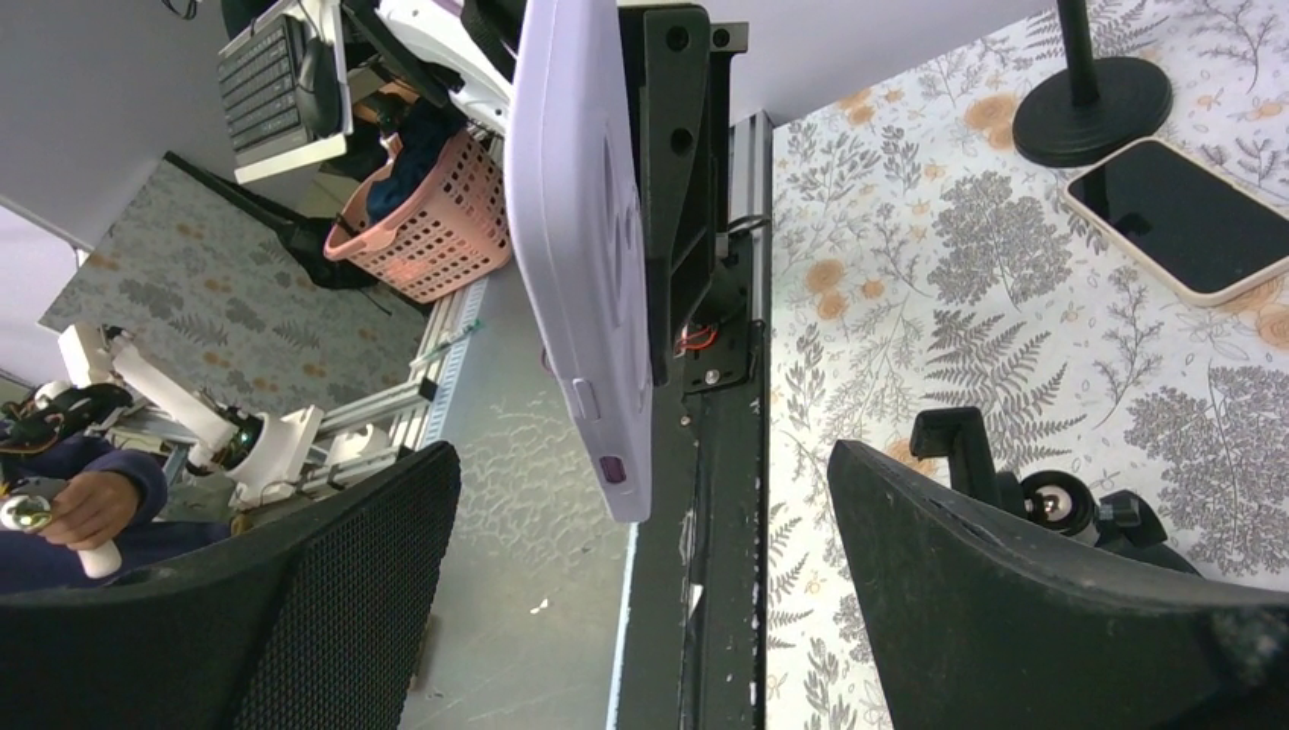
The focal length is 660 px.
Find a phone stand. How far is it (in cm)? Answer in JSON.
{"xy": [1098, 107], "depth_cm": 53.7}
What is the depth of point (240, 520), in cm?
106.9
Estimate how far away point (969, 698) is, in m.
0.086
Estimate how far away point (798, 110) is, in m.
0.827
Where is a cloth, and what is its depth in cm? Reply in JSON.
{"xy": [167, 539], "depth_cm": 97.3}
